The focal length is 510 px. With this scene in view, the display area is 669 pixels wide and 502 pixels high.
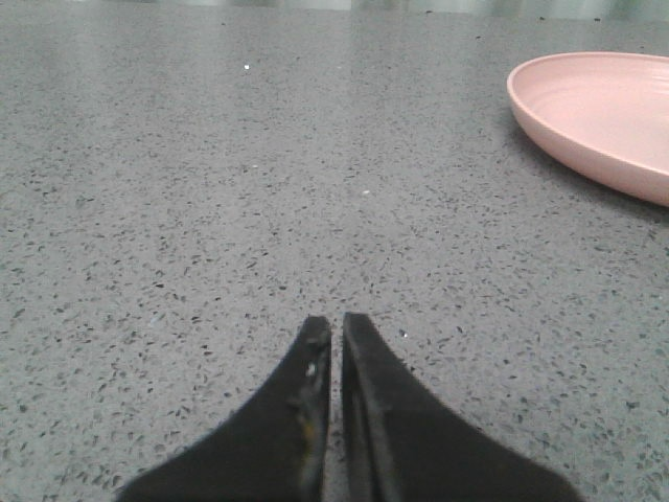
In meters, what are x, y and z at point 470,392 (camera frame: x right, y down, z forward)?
(0.042, 0.051, 0.161)

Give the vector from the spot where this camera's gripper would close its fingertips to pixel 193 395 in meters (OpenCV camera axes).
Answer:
(-0.042, 0.017, 0.040)

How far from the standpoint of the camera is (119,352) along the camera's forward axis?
0.554 feet

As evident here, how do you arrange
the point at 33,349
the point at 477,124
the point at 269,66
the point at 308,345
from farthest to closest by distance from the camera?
the point at 269,66
the point at 477,124
the point at 33,349
the point at 308,345

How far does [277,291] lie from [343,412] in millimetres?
92

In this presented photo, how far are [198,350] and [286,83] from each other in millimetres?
263

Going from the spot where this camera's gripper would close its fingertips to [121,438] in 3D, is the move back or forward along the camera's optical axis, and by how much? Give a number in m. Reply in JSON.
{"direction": "forward", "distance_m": 0.028}

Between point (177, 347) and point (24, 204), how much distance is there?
0.12m

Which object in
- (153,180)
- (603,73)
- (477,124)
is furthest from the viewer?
(603,73)

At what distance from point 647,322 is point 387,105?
22.1 centimetres

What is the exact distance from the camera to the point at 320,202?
249mm

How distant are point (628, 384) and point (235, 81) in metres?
0.32

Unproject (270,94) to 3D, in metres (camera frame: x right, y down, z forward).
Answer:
(-0.046, -0.096, 0.367)

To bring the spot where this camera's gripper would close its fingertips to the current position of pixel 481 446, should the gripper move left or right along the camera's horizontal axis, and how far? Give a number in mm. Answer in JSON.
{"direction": "right", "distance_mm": 18}

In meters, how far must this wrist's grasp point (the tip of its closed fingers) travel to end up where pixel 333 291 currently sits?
0.08

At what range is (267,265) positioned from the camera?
0.684 feet

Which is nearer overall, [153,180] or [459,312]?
[459,312]

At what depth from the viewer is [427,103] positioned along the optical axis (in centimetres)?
36.3

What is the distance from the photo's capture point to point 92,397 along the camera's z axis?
0.508ft

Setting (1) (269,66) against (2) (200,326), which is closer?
(2) (200,326)

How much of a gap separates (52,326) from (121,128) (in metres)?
0.17

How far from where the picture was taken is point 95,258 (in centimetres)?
20.8

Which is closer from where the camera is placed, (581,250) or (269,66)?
(581,250)

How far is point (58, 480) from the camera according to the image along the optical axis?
0.13 m

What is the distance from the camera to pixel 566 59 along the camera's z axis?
0.36m

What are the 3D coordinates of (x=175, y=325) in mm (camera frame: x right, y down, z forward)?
(-56, 33, 180)

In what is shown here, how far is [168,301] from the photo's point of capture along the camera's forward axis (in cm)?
18.9
